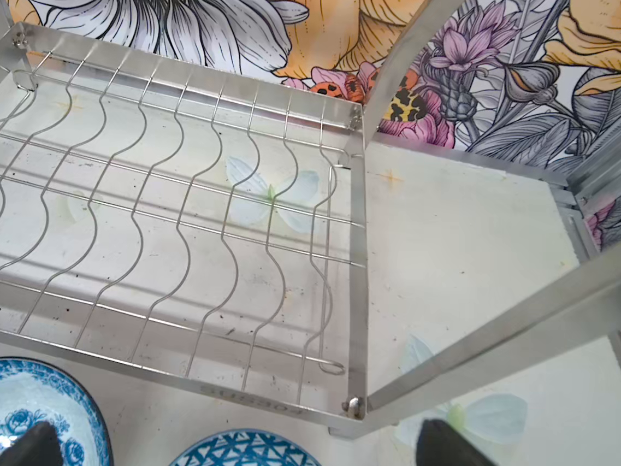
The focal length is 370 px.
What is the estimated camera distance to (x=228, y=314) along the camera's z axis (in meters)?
0.302

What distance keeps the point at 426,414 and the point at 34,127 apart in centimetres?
45.2

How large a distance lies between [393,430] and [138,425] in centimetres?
19.0

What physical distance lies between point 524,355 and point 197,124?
1.205 feet

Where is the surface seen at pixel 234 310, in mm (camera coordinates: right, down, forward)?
(-67, 62, 305)

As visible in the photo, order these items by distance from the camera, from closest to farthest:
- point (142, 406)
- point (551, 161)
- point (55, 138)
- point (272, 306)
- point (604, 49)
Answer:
point (142, 406) → point (272, 306) → point (55, 138) → point (604, 49) → point (551, 161)

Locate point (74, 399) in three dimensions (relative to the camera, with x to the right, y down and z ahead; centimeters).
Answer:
(-13.0, 8.6, 18.0)

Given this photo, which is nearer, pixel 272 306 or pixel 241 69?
pixel 272 306

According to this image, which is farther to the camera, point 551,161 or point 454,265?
point 551,161

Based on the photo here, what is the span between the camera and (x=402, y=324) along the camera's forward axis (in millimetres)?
349

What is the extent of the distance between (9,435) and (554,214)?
559 millimetres

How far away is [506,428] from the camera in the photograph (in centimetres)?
32.8

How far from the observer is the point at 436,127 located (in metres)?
0.517

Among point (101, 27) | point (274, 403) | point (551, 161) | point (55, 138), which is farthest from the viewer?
point (551, 161)

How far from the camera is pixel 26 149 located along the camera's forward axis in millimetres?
325

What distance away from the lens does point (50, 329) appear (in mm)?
250

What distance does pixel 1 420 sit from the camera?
18.3 centimetres

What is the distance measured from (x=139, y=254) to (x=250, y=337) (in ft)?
0.390

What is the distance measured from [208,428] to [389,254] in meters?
0.227

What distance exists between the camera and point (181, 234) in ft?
1.066

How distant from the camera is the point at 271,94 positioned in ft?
1.247

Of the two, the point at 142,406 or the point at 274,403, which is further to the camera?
the point at 142,406

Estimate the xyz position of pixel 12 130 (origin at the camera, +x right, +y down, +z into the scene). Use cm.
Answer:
(-31.3, -10.2, 33.2)
